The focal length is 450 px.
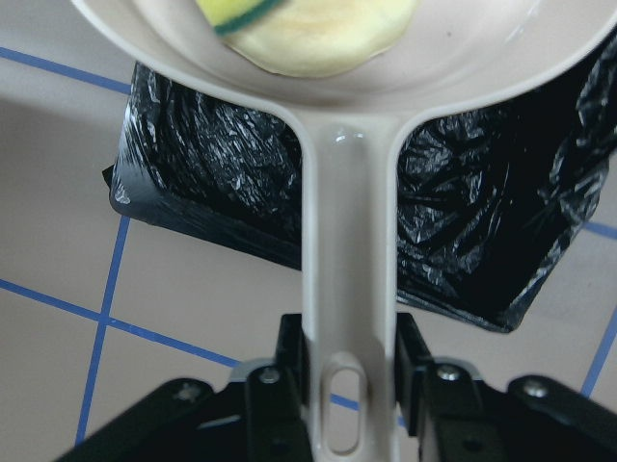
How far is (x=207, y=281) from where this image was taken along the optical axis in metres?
0.451

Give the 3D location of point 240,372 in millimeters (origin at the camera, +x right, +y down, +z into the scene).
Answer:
(-19, 36, 115)

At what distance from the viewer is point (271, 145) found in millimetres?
364

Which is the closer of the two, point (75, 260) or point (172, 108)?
point (172, 108)

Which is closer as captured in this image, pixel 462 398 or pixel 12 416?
pixel 462 398

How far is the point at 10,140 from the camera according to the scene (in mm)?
458

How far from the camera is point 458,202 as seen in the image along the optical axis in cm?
39.7

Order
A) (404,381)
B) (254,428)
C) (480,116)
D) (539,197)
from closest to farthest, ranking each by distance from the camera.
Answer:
(254,428) → (404,381) → (539,197) → (480,116)

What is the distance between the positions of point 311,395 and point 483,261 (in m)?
0.287

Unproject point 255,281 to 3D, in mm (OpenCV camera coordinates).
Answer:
(-60, 51, 444)

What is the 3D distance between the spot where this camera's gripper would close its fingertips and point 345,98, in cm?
10.3

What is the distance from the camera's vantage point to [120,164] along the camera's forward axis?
339mm

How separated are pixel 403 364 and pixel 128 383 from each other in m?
0.427

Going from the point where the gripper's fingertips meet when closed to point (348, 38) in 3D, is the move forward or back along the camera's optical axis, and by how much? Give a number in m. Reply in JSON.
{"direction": "forward", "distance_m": 0.033}

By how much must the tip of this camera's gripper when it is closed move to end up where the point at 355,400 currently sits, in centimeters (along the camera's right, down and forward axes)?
(2.7, 13.0, 28.4)

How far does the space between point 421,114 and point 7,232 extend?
0.487m

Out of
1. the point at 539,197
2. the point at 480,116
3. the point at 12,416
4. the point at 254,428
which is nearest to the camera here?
the point at 254,428

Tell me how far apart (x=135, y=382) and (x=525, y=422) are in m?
0.459

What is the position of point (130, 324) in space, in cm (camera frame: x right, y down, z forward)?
(-19.3, 9.9, 46.7)

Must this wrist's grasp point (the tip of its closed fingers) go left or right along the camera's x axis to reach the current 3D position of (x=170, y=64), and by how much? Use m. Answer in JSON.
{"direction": "left", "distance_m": 0.061}

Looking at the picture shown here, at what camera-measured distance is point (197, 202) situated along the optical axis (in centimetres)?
34.0

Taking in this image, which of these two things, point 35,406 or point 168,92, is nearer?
point 168,92

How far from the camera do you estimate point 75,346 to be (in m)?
0.478

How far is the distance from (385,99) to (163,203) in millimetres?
207

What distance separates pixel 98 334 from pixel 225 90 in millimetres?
415

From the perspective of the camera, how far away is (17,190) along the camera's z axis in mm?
464

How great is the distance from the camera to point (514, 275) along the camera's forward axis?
317mm
